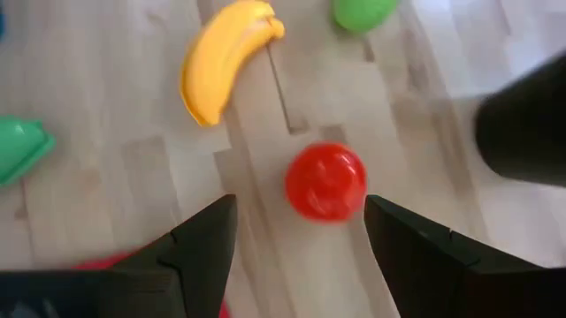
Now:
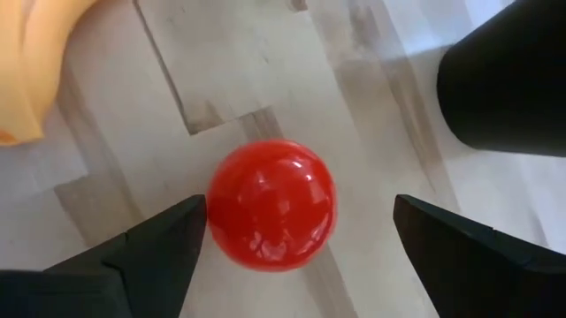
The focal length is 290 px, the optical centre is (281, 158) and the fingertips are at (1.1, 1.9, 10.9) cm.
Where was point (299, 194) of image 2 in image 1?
[342, 177]
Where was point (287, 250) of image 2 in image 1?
[330, 209]
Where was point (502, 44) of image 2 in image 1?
[522, 97]
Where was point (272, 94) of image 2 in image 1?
[345, 117]
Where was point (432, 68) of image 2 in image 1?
[471, 110]
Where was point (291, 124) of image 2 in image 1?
[355, 139]
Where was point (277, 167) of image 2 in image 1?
[332, 158]
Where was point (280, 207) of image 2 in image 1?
[330, 182]
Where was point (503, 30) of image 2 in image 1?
[524, 86]
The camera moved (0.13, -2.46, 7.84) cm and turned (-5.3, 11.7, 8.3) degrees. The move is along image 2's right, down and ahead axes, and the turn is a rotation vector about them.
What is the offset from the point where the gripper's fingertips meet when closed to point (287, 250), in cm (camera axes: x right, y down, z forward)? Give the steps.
Same point in image 1: (330, 209)
Lens distortion: small
Corrected for the turn = (330, 209) rotated by (5.3, -11.7, -8.3) degrees = (275, 178)
Parallax in y = 178 - 250 = -72 px
Pixels from centre = 178 - 158 = 20 px
Depth = (focal length * move down - pixels from centre * move ahead) / parallax = (290 * (-2.46) - 20 * 7.84) / (-72) = (-713.4 - 156.8) / (-72) = -870.2 / (-72) = 12.1 cm
Right of the camera = (x - centre x) * depth / focal length = (287 - 281) * 12.1 / 290 = 0.3 cm
Down from the camera = (y - centre y) * depth / focal length = (250 - 158) * 12.1 / 290 = 3.8 cm
Offset = (right, down, depth) - fingertips = (0.3, 3.8, 12.1) - (1.1, 1.9, 10.9) = (-0.8, 1.9, 1.2) cm
Is that point where the fingertips would close? no
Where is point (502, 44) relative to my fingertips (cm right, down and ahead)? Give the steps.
Same point in image 1: (522, 97)
Lens distortion: small
Corrected for the turn = (522, 97) rotated by (5.3, -11.7, -8.3) degrees = (429, 51)
Parallax in x = 429 - 502 = -73 px
Pixels from centre = 429 - 281 = 148 px
Depth = (focal length * move right - pixels from centre * move ahead) / parallax = (290 * 0.13 - 148 * 7.84) / (-73) = (37.7 - 1160.32) / (-73) = -1122.62 / (-73) = 15.4 cm
Right of the camera ~ 12.0 cm
Down from the camera ~ -6.1 cm
Offset = (right, down, depth) - fingertips = (12.0, -6.1, 15.4) - (1.1, 1.9, 10.9) = (10.9, -8.0, 4.5) cm
Is that point where the fingertips would close? no
